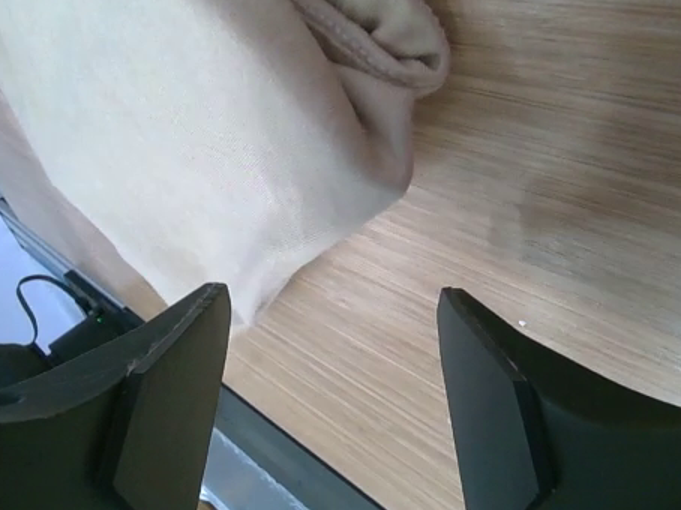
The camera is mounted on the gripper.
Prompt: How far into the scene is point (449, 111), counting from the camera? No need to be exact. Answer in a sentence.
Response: Relative to the camera, point (449, 111) sits at a depth of 14 cm.

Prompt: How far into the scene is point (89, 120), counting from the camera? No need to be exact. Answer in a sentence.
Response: Relative to the camera, point (89, 120) sits at a depth of 22 cm.

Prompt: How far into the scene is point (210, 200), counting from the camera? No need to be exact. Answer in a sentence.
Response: Relative to the camera, point (210, 200) sits at a depth of 20 cm.

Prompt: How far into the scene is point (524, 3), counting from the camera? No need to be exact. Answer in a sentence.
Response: Relative to the camera, point (524, 3) sits at a depth of 11 cm.

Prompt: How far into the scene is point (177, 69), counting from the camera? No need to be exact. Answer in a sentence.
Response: Relative to the camera, point (177, 69) sits at a depth of 16 cm.

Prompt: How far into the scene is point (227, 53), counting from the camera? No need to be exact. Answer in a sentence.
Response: Relative to the camera, point (227, 53) sits at a depth of 14 cm.

